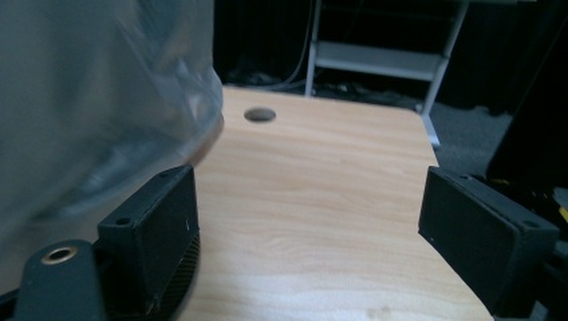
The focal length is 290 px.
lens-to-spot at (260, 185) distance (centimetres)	32
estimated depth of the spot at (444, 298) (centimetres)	23
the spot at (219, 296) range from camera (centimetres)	22
